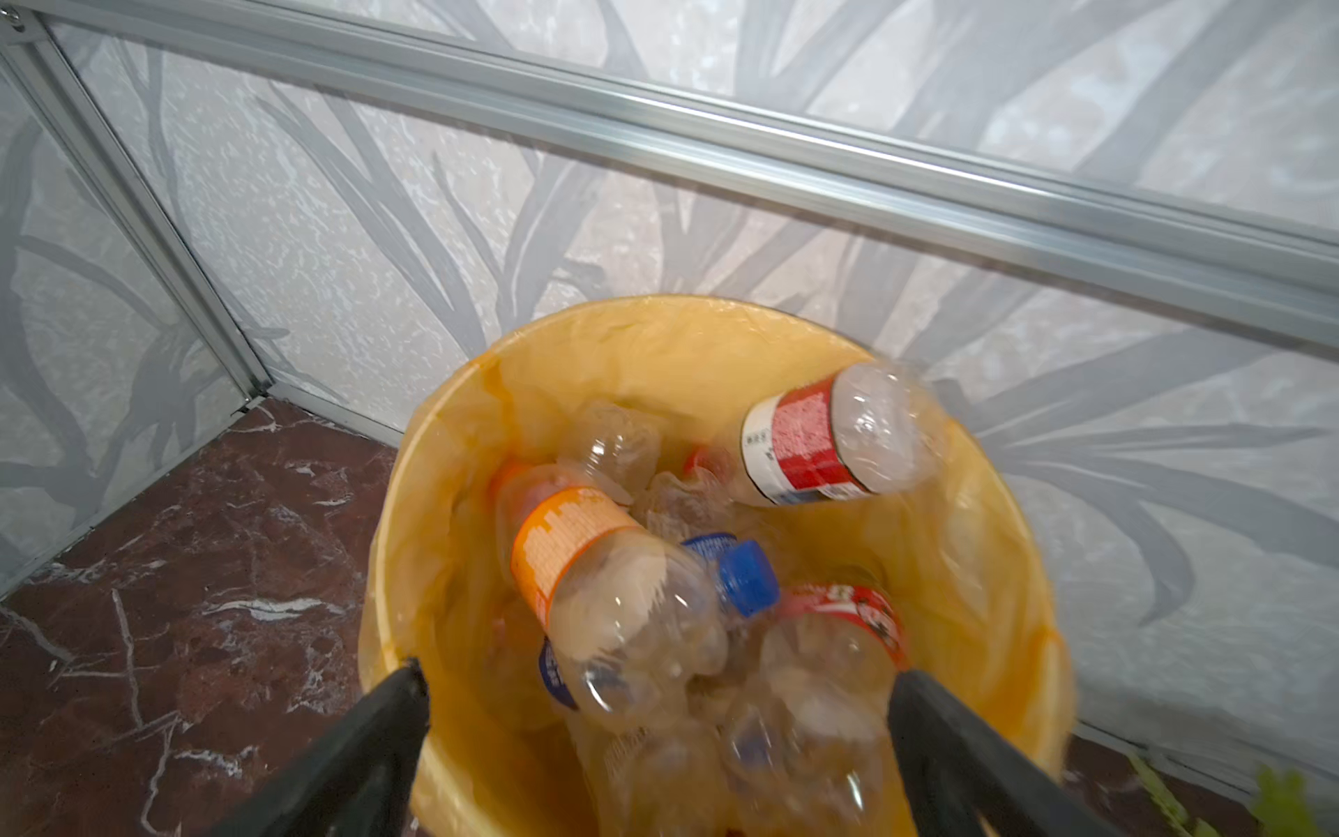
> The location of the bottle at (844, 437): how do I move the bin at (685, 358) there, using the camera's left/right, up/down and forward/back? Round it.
7 centimetres right, 5 centimetres down, 9 centimetres back
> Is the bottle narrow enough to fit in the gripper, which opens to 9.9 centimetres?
yes
